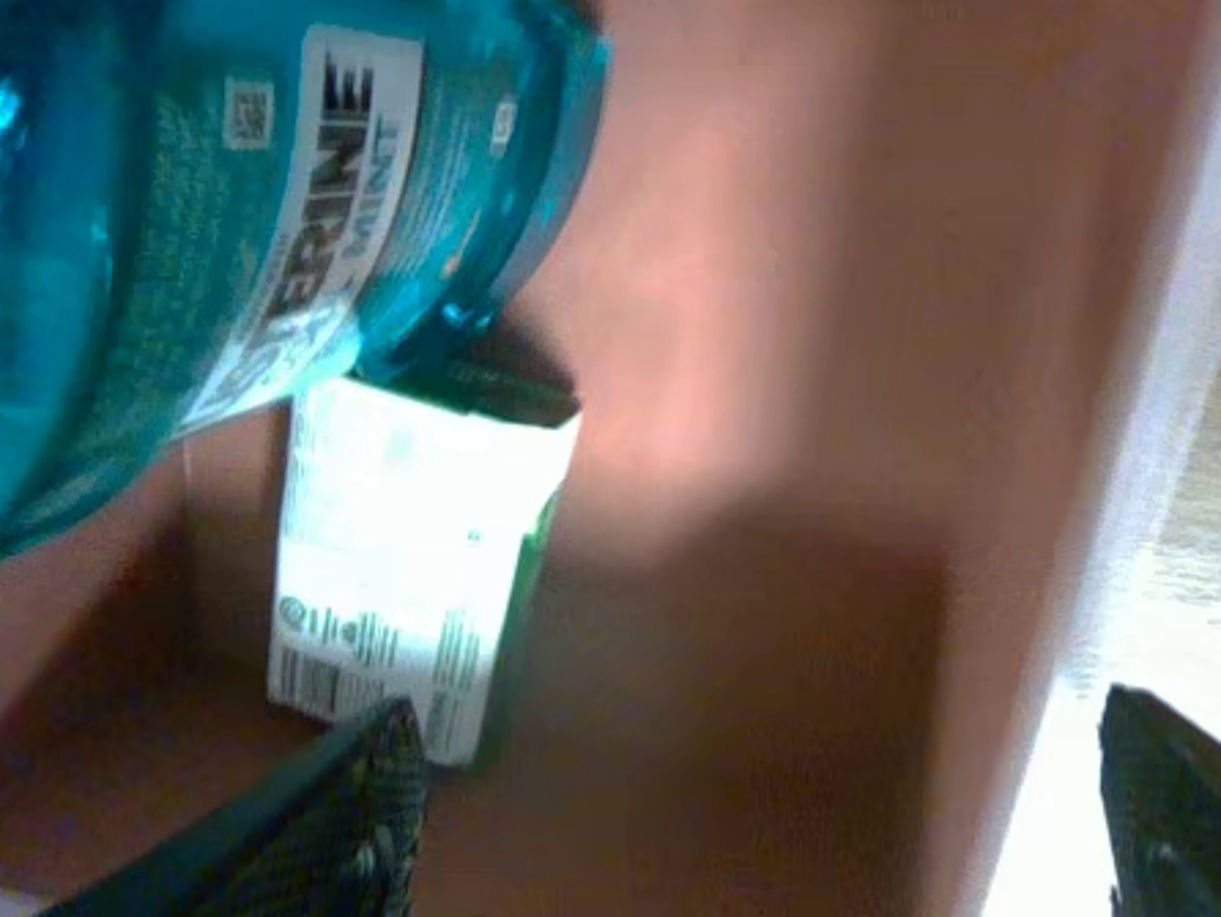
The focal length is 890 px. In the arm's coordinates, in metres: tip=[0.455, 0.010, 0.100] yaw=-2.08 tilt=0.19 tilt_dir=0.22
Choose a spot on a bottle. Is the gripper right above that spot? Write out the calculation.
Bottle: at (234, 138)
Spot straight below the gripper: (806, 442)
Offset right in the image: about -0.046 m
Offset up in the image: about 0.062 m
Image right, in the arm's axes = (cos(yaw), sin(yaw)) = (cos(-2.08), sin(-2.08)) = (-0.487, -0.873)
Image up, in the arm's axes = (-sin(yaw), cos(yaw)) = (0.873, -0.487)
Move = offset right * image right + offset up * image up = -0.046 * (-0.487, -0.873) + 0.062 * (0.873, -0.487) = (0.077, 0.010) m
Goal = tip + move = (0.455, 0.010) + (0.077, 0.010) = (0.532, 0.020) m
Length of the move = sqrt(0.077^2 + 0.010^2) = 0.078 m
Lined up (within 0.02 m)? 0.078 >= 0.02, so no
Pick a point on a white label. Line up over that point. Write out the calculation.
White label: at (360, 83)
Spot straight below the gripper: (806, 442)
Offset right in the image: about -0.044 m
Offset up in the image: about 0.069 m
Image right, in the arm's axes = (cos(yaw), sin(yaw)) = (cos(-2.08), sin(-2.08)) = (-0.487, -0.873)
Image up, in the arm's axes = (-sin(yaw), cos(yaw)) = (0.873, -0.487)
Move = offset right * image right + offset up * image up = -0.044 * (-0.487, -0.873) + 0.069 * (0.873, -0.487) = (0.082, 0.005) m
Goal = tip + move = (0.455, 0.010) + (0.082, 0.005) = (0.537, 0.015) m
Length of the move = sqrt(0.082^2 + 0.005^2) = 0.082 m
Already lined up (within 0.02 m)? 0.082 >= 0.02, so no
